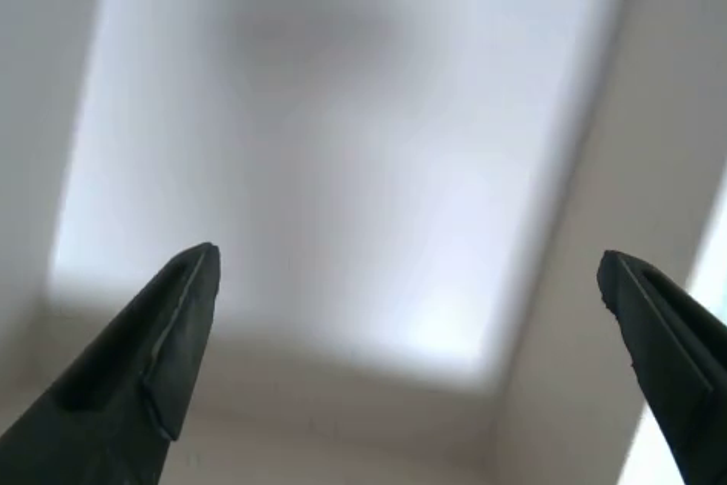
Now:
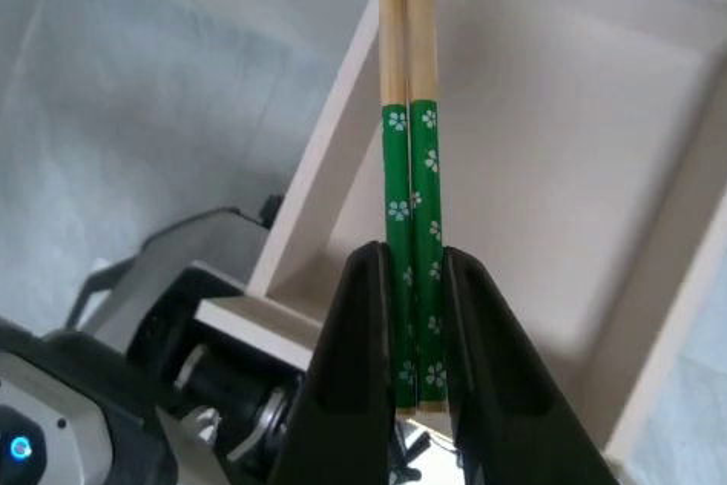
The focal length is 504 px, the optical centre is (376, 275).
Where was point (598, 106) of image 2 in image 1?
out of view
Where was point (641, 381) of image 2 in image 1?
[615, 480]
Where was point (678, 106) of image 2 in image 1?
out of view
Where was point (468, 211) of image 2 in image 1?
[282, 190]
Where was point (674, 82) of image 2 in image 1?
out of view
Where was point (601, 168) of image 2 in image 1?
[483, 93]
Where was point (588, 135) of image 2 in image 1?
[457, 39]
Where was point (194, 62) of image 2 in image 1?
out of view
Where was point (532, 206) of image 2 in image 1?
[386, 169]
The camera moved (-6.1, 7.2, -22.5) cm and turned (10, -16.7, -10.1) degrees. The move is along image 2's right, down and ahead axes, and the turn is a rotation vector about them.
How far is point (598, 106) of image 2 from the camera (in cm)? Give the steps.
Match in image 1: out of view, so can't triangulate
Depth ≈ 53.0 cm
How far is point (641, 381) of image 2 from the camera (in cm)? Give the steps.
Match in image 1: (615, 480)
Lens distortion: small
Corrected for the turn = (615, 480) rotated by (-10, 16.7, 10.1) degrees = (808, 723)
Disparity in y = 723 - 381 = 342 px
Pixels from centre = 723 - 275 = 448 px
Depth = (focal length · move down - pixels from centre · move ahead) / disparity = (504 · 7.2 - 448 · (-22.5)) / 342 = (3628.8 - (-10080)) / 342 = 13708.8 / 342 = 40.1 cm
